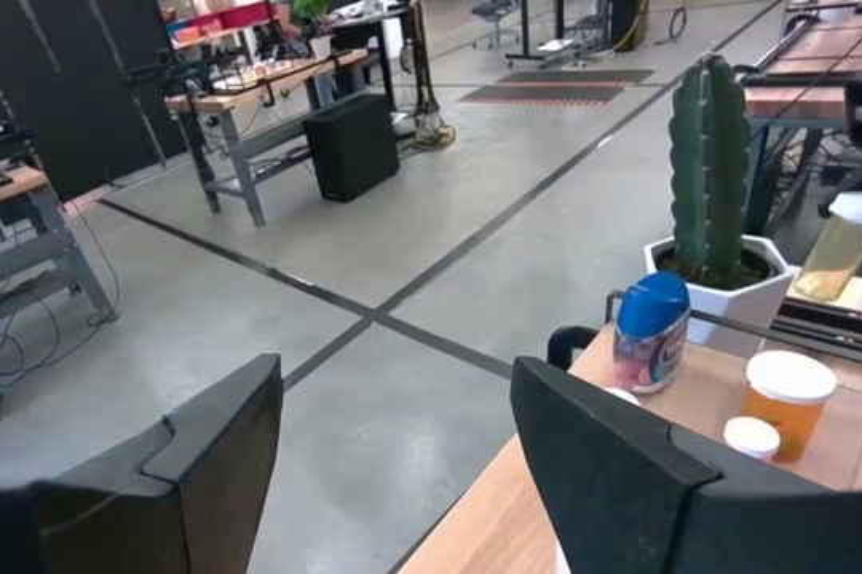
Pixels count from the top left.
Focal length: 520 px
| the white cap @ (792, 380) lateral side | right |
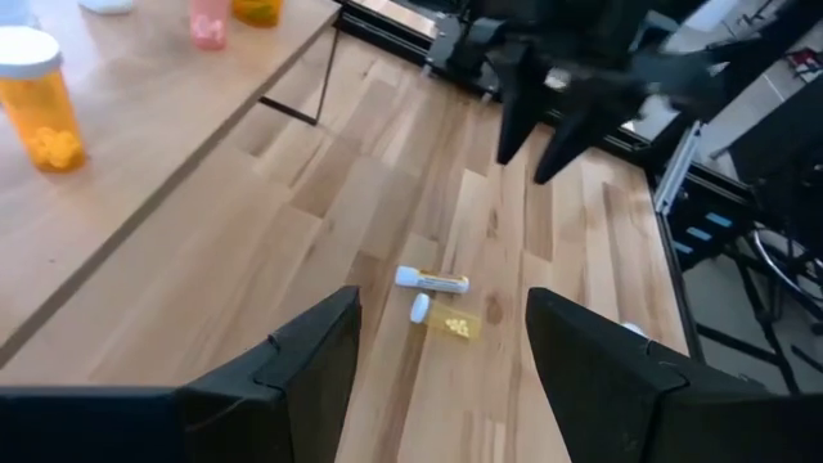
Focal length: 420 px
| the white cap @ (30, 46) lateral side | left |
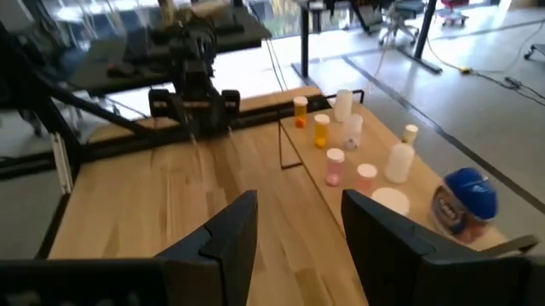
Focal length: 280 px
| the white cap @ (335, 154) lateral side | right |
